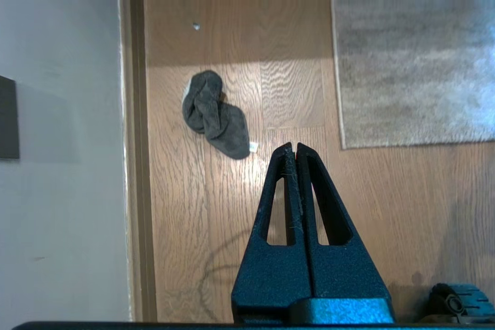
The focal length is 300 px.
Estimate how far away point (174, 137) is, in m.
0.624
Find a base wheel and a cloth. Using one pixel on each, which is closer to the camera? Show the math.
Base wheel: pixel (457, 299), depth ≈ 45.1 cm
Cloth: pixel (216, 116), depth ≈ 55.5 cm
Comparison: 45.1 < 55.5
Closer to the camera: base wheel
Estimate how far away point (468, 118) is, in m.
0.602
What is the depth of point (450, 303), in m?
0.450
